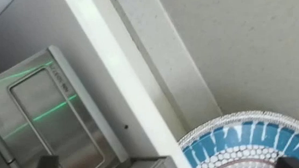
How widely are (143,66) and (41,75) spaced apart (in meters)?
0.570

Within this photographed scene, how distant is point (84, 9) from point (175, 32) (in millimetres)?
625

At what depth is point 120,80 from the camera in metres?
0.255

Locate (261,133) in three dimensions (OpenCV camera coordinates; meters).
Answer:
(0.193, 0.089, 0.726)

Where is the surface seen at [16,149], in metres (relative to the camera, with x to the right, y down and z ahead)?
(-0.072, 0.035, 0.207)

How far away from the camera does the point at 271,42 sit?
2.484 feet

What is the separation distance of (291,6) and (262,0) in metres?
0.049

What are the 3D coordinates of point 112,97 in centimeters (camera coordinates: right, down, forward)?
(-2.4, 0.9, 25.9)

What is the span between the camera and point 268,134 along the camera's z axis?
73.0 centimetres

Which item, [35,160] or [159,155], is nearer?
[35,160]

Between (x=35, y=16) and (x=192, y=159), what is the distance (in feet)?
1.576

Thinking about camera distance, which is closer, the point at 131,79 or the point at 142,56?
the point at 131,79

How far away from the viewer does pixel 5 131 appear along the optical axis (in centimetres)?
20.5

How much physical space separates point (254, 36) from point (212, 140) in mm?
212

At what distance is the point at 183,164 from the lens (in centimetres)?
27.1

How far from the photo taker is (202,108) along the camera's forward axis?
33.95 inches

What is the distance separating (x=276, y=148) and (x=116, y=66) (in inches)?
21.90

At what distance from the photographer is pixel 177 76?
33.06 inches

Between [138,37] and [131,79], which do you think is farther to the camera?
[138,37]

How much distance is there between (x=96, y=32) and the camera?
25.2 centimetres

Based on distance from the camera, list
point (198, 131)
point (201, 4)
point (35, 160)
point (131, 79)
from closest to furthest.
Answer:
point (35, 160)
point (131, 79)
point (198, 131)
point (201, 4)

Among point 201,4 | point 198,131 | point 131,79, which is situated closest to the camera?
point 131,79

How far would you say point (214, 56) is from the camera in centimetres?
84.0
